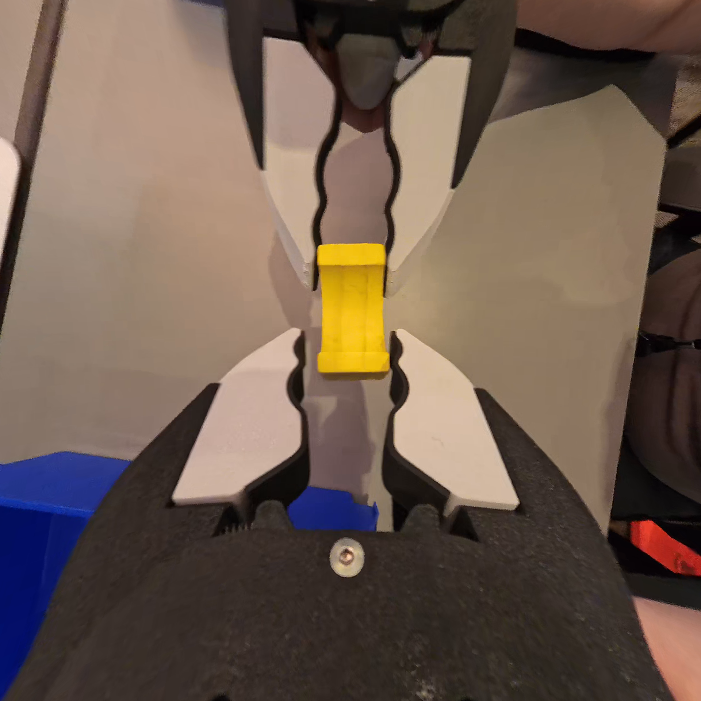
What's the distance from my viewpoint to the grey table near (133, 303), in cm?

27.1 cm

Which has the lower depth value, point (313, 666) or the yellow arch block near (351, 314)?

Point (313, 666)

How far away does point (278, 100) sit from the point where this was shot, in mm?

111 mm

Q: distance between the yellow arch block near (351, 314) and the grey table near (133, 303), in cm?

24.4 cm

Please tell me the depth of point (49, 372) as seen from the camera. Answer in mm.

269 mm

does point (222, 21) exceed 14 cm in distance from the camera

Yes

